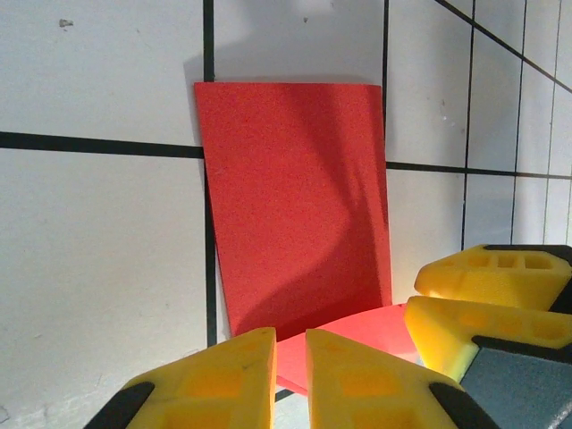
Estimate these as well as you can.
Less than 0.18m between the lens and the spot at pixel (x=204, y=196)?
yes
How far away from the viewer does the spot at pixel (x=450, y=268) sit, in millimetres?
Roughly 171mm.
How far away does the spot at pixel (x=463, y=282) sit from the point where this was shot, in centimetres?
I'd estimate 16.8cm.
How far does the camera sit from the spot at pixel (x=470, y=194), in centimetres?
The depth is 25.5cm.
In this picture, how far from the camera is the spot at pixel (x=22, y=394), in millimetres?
It's 92mm away.
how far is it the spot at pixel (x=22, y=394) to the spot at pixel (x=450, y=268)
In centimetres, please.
I get 17.0cm.
